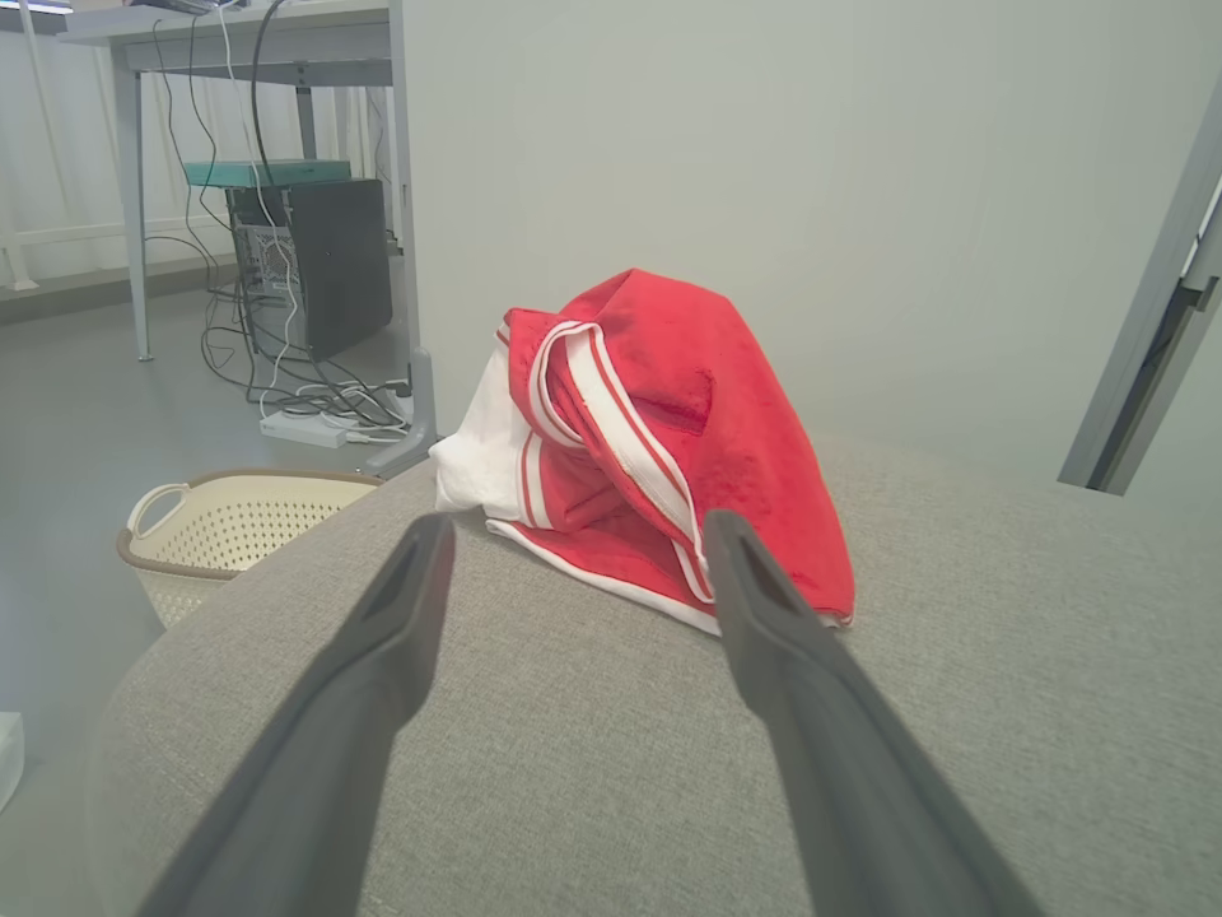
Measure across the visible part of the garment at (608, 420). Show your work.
Physical size: about 20.7 cm
Endpoints: (485, 370), (835, 513)
Size in the image = sqrt((835 - 485)^2 + (513 - 370)^2) = 378 px
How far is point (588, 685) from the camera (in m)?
0.26
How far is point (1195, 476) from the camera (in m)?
0.64
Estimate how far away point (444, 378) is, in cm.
111.9
